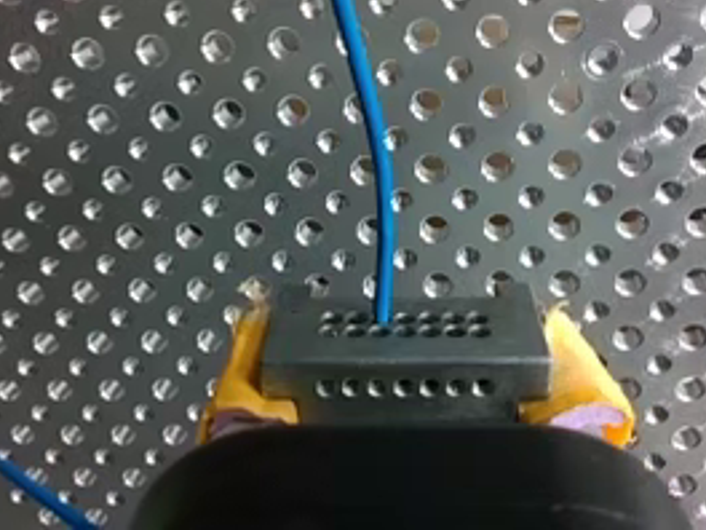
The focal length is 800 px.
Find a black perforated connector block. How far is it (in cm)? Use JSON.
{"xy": [445, 365], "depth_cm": 11.5}
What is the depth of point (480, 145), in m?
0.240
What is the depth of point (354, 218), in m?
0.254
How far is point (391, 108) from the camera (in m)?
0.238
